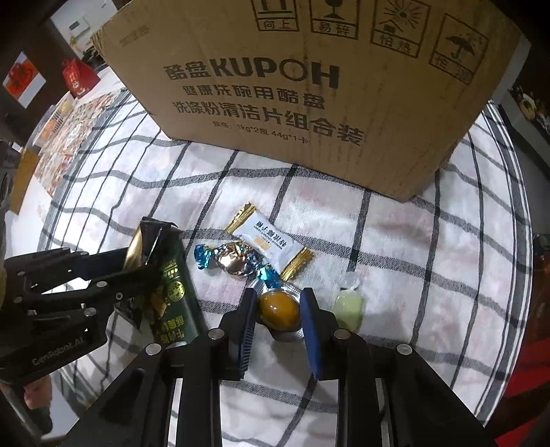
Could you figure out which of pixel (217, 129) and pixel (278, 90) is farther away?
pixel (217, 129)
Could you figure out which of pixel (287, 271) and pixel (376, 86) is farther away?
pixel (287, 271)
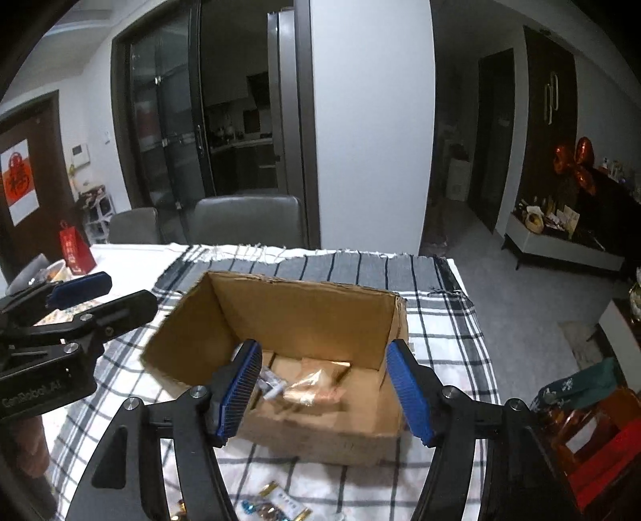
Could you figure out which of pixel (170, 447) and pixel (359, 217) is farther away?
pixel (359, 217)
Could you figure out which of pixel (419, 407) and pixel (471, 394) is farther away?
pixel (471, 394)
